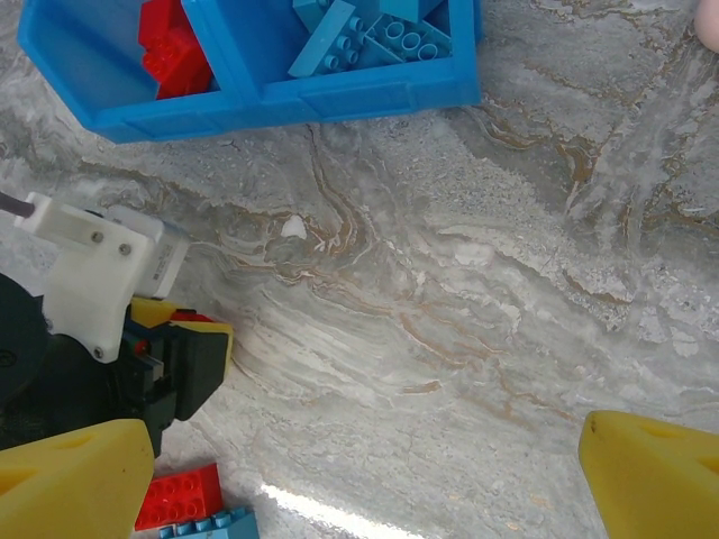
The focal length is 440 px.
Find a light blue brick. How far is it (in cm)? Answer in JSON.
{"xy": [330, 51], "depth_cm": 30.9}
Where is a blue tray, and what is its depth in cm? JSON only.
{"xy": [81, 42], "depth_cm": 33.5}
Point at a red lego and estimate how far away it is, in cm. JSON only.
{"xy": [188, 496], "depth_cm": 30.3}
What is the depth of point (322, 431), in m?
0.298
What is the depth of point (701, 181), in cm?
24.9
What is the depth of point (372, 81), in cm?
26.5
